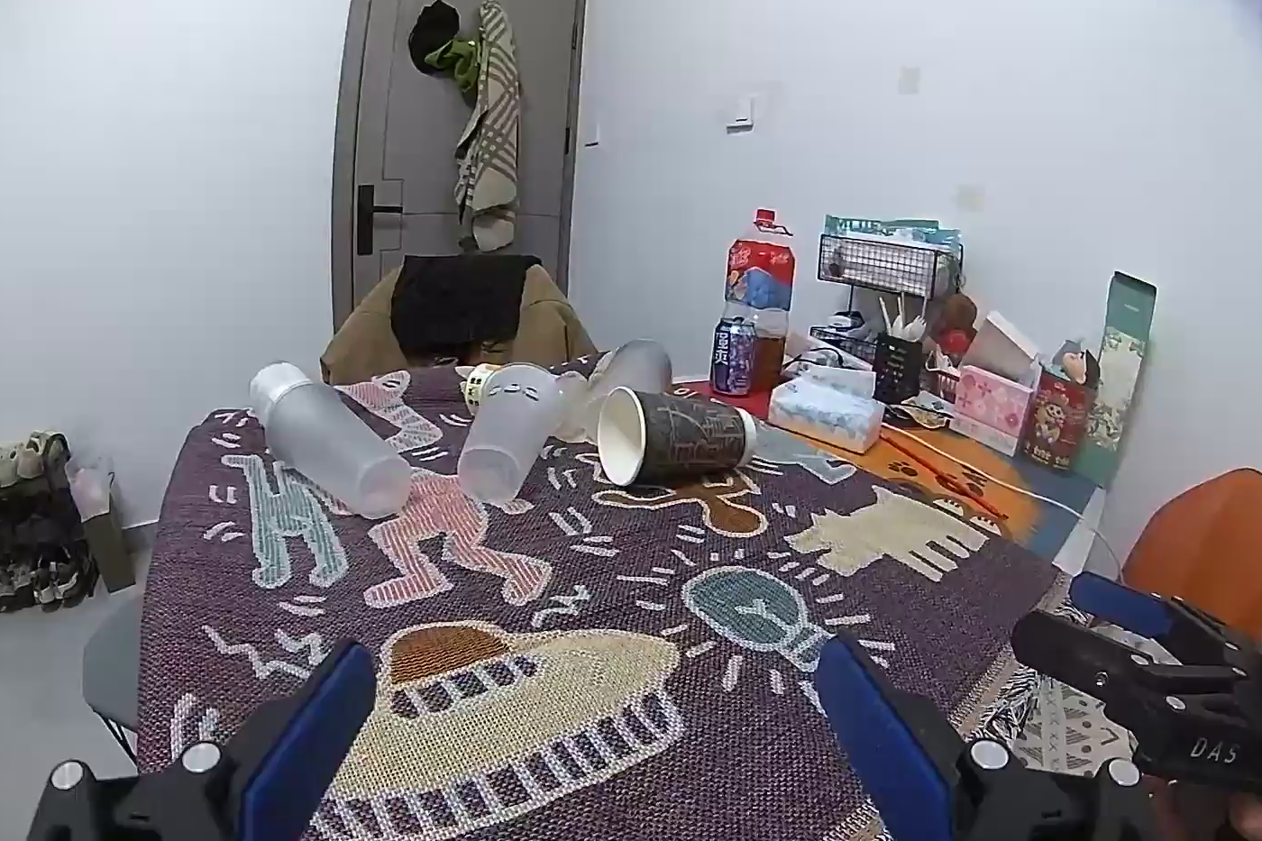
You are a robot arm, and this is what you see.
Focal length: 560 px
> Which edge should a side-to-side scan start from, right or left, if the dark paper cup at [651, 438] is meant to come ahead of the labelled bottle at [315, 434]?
right
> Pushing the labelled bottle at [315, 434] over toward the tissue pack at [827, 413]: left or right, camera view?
right
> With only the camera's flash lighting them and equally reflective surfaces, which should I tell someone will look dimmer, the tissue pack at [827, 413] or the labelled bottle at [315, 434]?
the tissue pack
